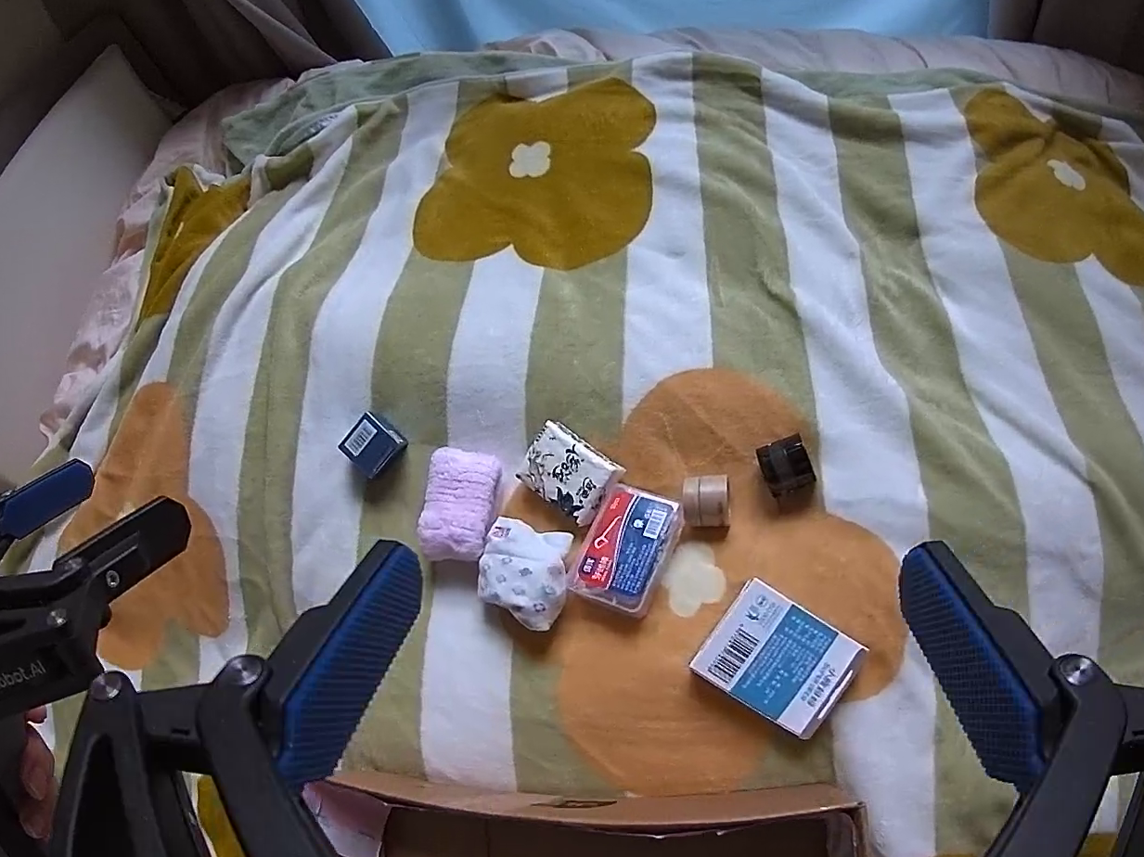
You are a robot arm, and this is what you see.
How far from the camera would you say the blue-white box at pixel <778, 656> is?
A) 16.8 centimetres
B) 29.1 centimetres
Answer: B
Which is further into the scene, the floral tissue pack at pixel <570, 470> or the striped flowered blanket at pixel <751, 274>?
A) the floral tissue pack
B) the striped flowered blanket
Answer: B
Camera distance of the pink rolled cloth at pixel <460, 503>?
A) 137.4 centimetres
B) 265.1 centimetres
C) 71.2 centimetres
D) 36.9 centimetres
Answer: D
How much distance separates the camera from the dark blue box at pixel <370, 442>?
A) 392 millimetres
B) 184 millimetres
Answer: A
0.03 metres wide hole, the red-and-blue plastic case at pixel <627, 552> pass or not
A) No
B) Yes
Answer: A
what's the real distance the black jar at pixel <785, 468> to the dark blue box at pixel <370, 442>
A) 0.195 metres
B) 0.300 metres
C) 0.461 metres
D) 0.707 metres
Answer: B
